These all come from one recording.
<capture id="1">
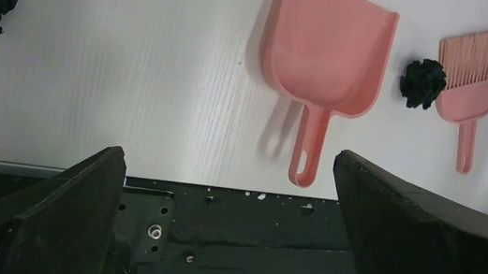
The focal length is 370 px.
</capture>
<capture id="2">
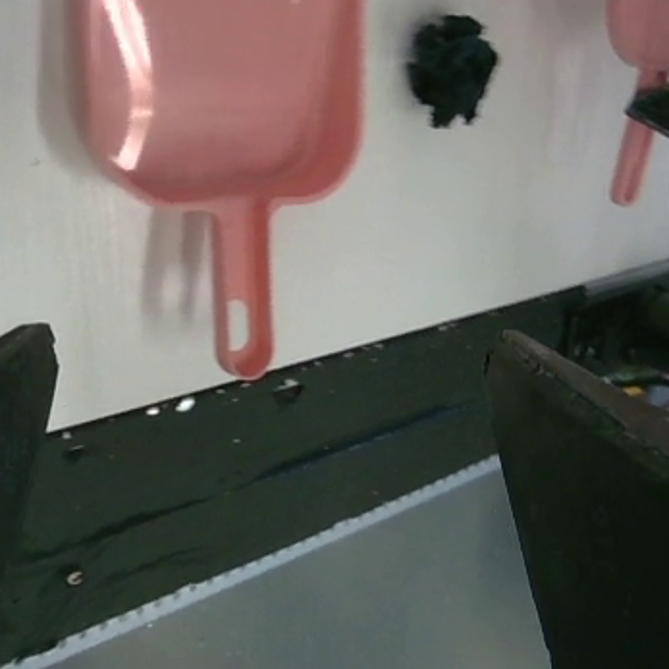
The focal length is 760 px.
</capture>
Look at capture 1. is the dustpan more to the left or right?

right

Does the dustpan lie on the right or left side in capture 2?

left

